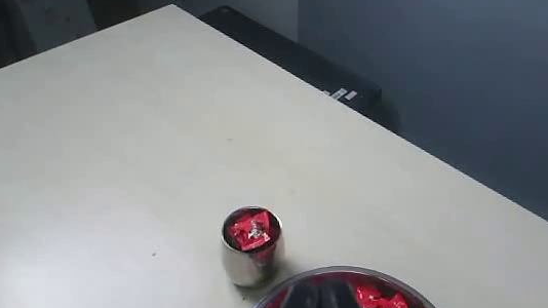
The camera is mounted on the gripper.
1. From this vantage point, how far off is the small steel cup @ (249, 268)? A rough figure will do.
54 cm
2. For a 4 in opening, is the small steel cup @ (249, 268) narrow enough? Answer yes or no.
yes
